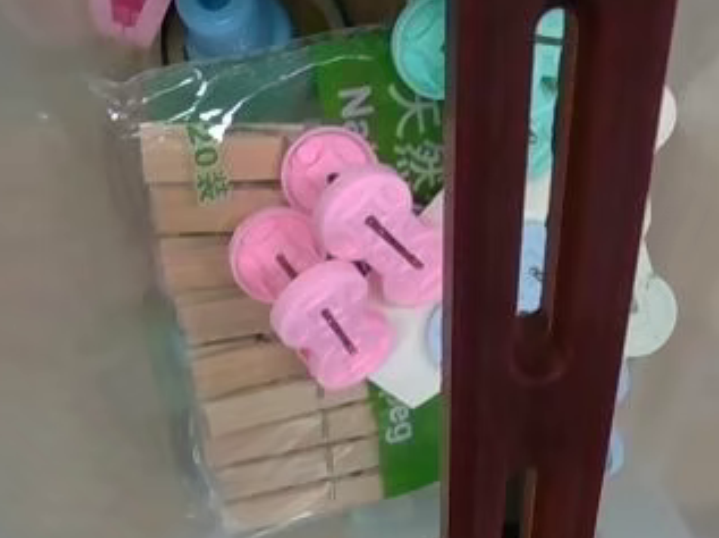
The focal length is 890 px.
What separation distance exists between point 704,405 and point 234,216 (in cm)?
21.6

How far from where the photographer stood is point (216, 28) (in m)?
0.223

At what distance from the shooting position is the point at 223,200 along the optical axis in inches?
9.46

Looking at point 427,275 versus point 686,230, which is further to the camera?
point 686,230

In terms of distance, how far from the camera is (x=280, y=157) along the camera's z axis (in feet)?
0.790

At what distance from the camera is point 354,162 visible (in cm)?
23.7

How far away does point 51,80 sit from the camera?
0.246 metres

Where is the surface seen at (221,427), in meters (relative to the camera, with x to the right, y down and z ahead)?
(-0.041, 0.047, 0.264)

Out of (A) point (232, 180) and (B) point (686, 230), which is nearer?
(A) point (232, 180)

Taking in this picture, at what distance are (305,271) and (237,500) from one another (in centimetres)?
8.7

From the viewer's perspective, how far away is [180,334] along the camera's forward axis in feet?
0.832

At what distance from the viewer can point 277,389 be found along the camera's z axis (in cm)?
26.4

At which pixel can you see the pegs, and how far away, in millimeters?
(255, 398), 263 millimeters

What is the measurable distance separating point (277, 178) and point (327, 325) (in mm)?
41

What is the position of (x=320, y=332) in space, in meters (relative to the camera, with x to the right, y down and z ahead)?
(-0.010, 0.017, 0.234)

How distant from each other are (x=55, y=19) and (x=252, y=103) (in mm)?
53

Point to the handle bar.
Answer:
(559, 169)

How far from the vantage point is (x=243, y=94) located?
0.235m
